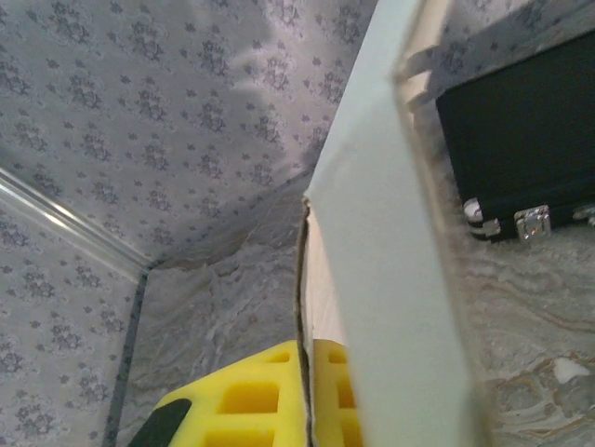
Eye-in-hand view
Operator: How far off is the black case at (522, 139) from whoever took this picture?
Robot: About 34.9 centimetres
Operator: Please report the distance between the lens and the spot at (259, 393).
Robot: About 7.1 centimetres
Operator: How far back from the spot at (522, 216) is the spot at (469, 229) along the optical axis?
Robot: About 7.2 centimetres
Operator: Find how much deeper the spot at (18, 318) is than the spot at (548, 113) in this image.
Robot: About 14.4 centimetres
Operator: Would you say the spot at (360, 243) is behind the spot at (110, 138), depth-wise, from the camera's view? (Y/N)
Robot: N
Operator: Quick check: how far is the black case at (522, 139) from the spot at (522, 216)?
Robot: About 8.1 centimetres
Operator: Please compute the straight-line distance between the spot at (259, 393) and the spot at (548, 113).
Robot: About 39.8 centimetres
